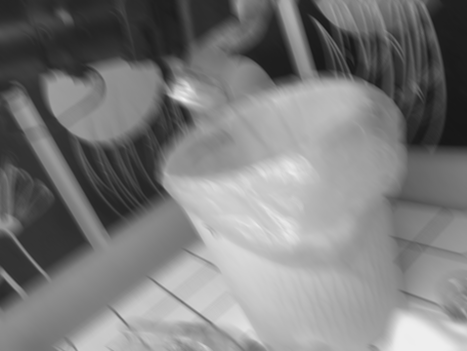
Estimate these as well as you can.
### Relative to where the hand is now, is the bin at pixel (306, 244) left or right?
right

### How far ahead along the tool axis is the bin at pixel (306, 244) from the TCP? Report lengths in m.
0.250 m

